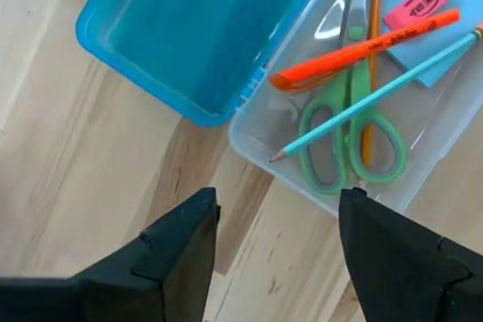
Q1. What's the planar correction from the current tool axis to the green pen @ x=398, y=83 (mm)? Positive means right and up.
A1. +91, +7

Q2. How far to go forward till I'm level with the green pen @ x=398, y=83 (mm)?
A2. 157

Q3. how far is the orange pencil @ x=375, y=2 in front of gripper along the direction its pointing
Answer in mm.
A3. 193

Q4. does the pink eraser @ x=418, y=4 fall within 390 mm of gripper tips
Yes or no?
A4. Yes.

Q5. I'm trying to aim at the orange pencil @ x=375, y=2 — tell me the sideways and up/down shift. Answer in mm. Use signs: + is right and up.
A5. +81, +60

Q6. What lateral offset separates the orange-red pen @ x=363, y=52 from the gripper's fingertips (mm)? Use signs: + is right.
A6. +67

